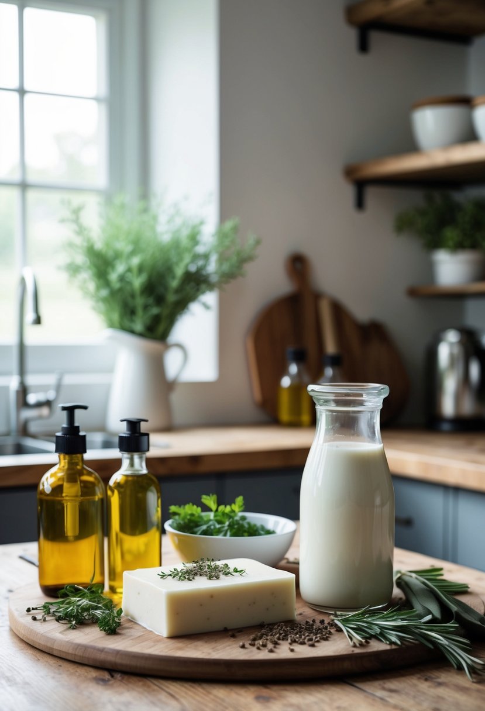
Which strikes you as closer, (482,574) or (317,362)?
(482,574)

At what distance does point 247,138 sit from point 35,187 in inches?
26.2

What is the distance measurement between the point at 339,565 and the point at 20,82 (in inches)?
86.8

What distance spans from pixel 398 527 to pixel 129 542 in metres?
1.35

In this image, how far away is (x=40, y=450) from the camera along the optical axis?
2.28 m

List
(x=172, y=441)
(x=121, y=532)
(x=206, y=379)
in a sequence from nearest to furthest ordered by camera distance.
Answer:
1. (x=121, y=532)
2. (x=172, y=441)
3. (x=206, y=379)

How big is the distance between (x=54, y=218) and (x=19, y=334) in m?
0.53

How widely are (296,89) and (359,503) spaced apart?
84.6 inches

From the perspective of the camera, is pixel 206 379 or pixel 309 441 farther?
pixel 206 379

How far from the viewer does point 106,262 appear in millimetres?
2447

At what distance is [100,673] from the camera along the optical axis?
0.83 meters

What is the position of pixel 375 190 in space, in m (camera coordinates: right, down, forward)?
(0.45, -0.55, 3.02)

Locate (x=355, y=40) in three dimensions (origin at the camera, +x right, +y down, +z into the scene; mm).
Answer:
(370, -1033, 2951)

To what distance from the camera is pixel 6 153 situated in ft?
8.90

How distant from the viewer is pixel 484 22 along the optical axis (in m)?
2.95

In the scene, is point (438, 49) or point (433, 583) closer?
point (433, 583)

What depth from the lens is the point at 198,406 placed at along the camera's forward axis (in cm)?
275

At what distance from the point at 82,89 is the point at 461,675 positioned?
8.00ft

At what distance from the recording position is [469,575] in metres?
1.20

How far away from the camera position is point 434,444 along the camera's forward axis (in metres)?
2.41

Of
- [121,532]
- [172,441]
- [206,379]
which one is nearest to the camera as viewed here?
[121,532]

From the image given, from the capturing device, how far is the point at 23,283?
8.00 feet

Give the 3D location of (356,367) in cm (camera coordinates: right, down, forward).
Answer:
(37, 4, 293)
